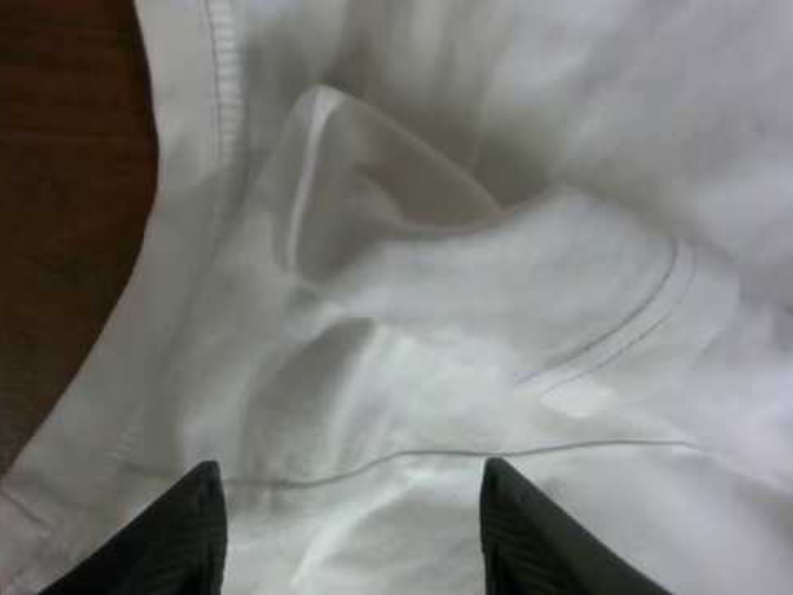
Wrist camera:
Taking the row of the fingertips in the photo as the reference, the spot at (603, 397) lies above it.
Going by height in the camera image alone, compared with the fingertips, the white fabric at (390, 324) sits higher.
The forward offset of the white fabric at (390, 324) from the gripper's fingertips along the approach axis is 5 cm.
